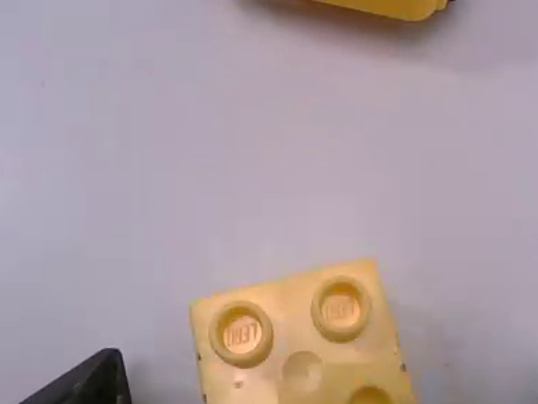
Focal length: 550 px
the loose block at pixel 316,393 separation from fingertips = 14 mm.
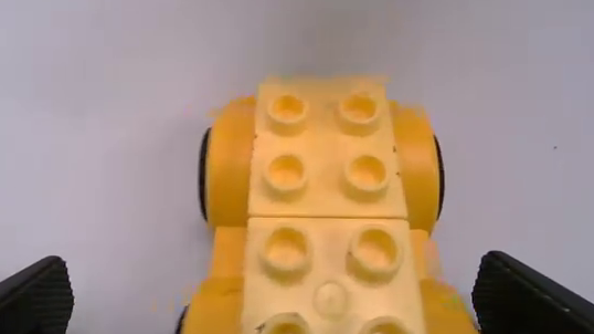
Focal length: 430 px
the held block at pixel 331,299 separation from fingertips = 22 mm.
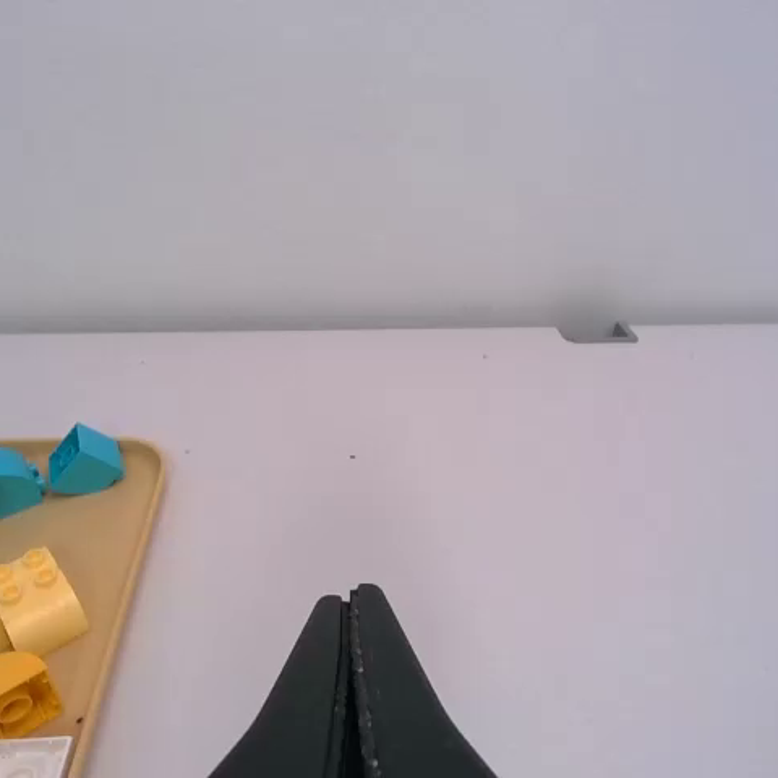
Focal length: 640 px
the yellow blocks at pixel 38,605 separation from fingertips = 254 mm.
